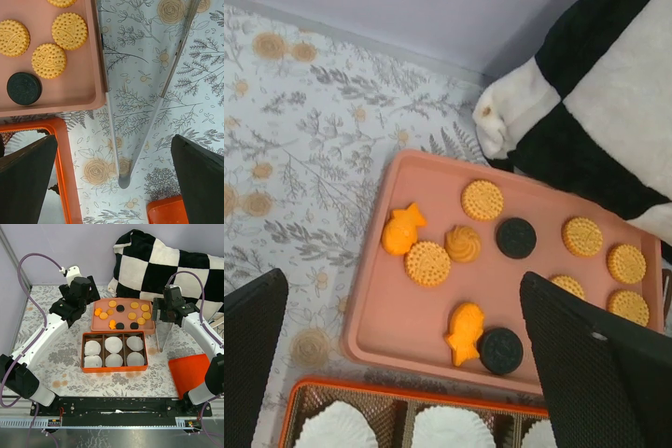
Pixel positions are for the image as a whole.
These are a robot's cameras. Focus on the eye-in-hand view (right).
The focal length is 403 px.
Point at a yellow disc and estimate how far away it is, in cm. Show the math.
Position in the image: (429, 262)
Endpoints: (411, 248), (444, 280)
Size in the image = √((444 - 411)² + (280 - 248)²) = 46 px
Actual size ≈ 4.7 cm
Distance from the camera = focal length · actual size / size in the image = 403 · 4.7 / 46 = 41.2 cm
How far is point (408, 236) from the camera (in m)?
0.415
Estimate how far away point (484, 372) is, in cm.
40.9
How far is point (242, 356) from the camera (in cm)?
10.9
